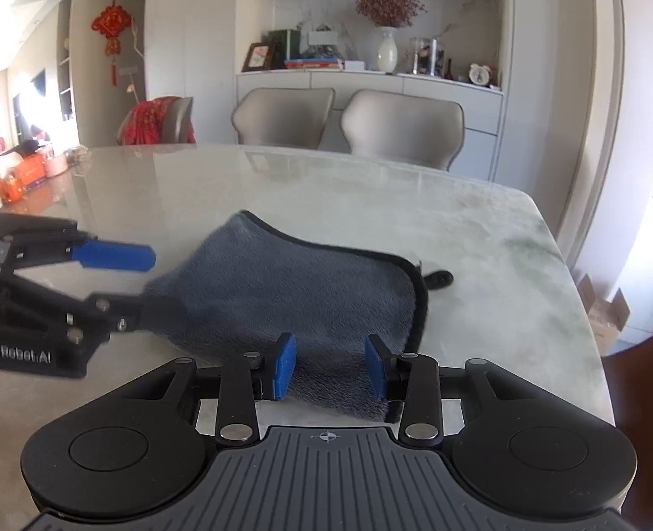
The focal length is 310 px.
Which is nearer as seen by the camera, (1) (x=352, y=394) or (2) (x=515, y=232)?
(1) (x=352, y=394)

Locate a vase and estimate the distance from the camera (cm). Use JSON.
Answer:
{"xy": [386, 52], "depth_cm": 116.4}

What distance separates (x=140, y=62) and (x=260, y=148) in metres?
3.172

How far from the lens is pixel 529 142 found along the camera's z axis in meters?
0.995

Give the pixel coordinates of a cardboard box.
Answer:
(605, 315)

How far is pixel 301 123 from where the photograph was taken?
1126 mm

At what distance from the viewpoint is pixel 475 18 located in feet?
3.387

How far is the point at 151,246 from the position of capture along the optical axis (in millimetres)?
308

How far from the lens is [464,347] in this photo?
0.200 metres

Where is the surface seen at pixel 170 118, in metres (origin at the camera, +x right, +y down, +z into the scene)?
(-0.670, -0.631, 1.115)

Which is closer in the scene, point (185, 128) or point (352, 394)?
point (352, 394)

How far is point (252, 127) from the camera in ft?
3.926

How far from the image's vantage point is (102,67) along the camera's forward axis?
6.711 ft

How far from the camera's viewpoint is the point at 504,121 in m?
1.002

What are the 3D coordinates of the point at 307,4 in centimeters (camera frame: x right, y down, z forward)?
(-11.2, -145.8, 128.8)

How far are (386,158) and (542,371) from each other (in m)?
1.035

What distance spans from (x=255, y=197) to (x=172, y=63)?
1.675 meters

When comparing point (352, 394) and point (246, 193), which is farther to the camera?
point (246, 193)

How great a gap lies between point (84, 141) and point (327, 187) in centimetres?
316.8
